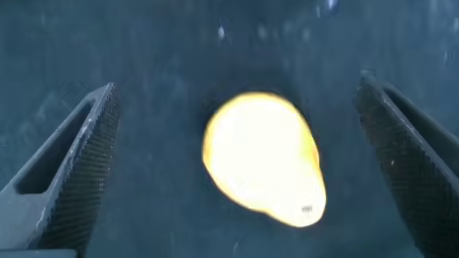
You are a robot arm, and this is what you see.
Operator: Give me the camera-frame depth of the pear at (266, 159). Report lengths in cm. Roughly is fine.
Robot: about 16 centimeters
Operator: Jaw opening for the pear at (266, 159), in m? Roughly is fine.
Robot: about 0.07 meters
